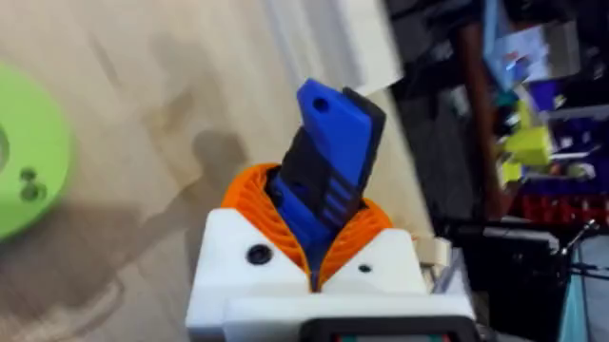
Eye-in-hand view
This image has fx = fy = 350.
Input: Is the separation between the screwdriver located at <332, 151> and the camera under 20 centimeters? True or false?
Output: True.
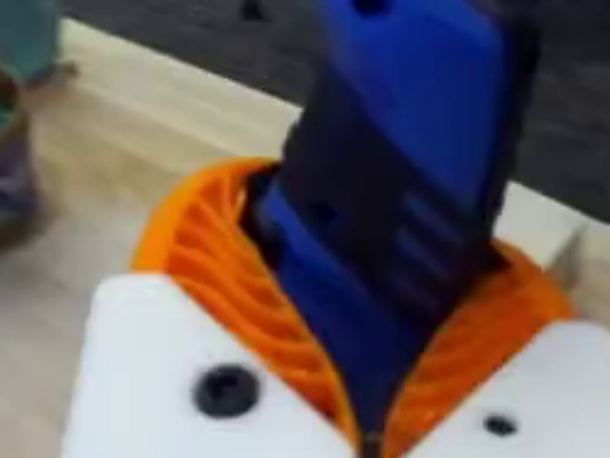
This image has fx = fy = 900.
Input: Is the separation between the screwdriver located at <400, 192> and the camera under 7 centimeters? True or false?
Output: False.
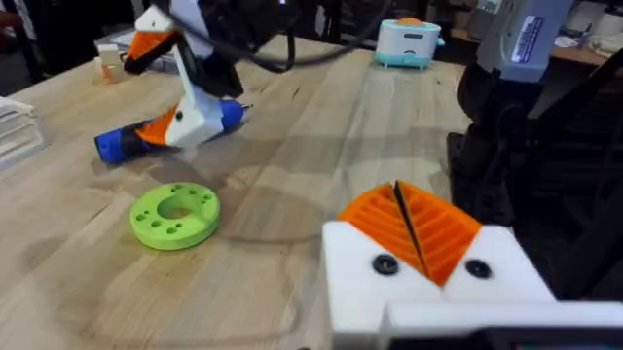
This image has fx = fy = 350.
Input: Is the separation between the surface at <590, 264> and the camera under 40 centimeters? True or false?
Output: True.
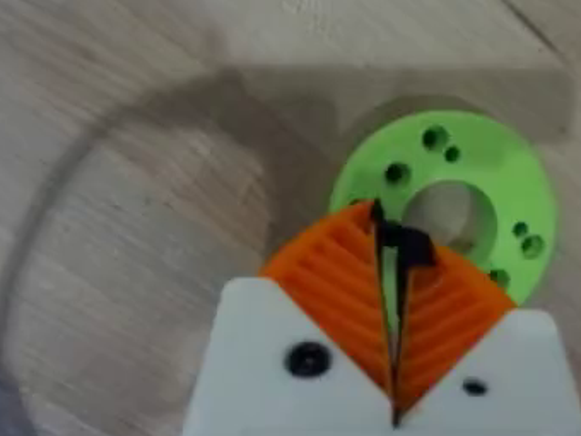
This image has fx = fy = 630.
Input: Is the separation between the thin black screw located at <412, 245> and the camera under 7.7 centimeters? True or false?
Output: False.
